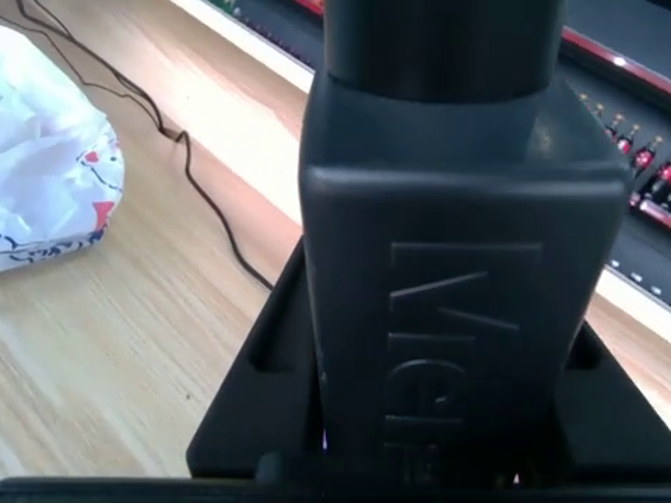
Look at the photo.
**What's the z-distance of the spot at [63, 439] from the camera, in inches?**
about 8.7 inches

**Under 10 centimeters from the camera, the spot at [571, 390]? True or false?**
true

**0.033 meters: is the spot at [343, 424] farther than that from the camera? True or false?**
true

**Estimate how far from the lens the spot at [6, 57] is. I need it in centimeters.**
about 38.9 centimeters

